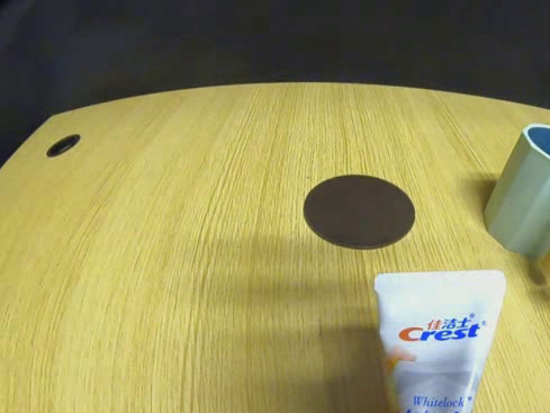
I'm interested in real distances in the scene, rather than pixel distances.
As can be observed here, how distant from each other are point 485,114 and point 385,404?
1.382ft

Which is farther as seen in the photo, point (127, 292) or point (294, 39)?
point (294, 39)

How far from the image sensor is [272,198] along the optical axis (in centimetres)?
29.1

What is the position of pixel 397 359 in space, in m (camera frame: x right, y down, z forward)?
(0.038, 0.058, 0.105)

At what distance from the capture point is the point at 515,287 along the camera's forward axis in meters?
0.197

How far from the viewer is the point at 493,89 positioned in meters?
0.432

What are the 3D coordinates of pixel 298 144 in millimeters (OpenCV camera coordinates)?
(20, -68, 354)

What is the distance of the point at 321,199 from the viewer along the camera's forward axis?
282mm

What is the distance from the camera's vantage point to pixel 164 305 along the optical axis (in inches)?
8.81

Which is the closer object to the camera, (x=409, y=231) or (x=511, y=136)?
(x=409, y=231)

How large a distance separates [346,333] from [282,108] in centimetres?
31.2

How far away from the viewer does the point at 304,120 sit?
392 millimetres

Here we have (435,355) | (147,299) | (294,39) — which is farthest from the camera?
(294,39)

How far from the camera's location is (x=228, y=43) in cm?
44.2

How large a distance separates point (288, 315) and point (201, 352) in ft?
0.194

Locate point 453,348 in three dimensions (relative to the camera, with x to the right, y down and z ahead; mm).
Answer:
(56, 53, 97)

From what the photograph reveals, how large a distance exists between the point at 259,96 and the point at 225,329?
1.107ft

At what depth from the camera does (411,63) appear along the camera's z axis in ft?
1.419

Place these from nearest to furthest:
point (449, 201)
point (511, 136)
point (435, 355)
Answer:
point (435, 355), point (449, 201), point (511, 136)

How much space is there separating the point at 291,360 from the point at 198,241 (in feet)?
0.401

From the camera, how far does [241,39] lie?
1.431 feet

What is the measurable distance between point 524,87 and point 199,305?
0.518 meters

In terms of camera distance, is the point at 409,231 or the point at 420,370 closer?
the point at 420,370
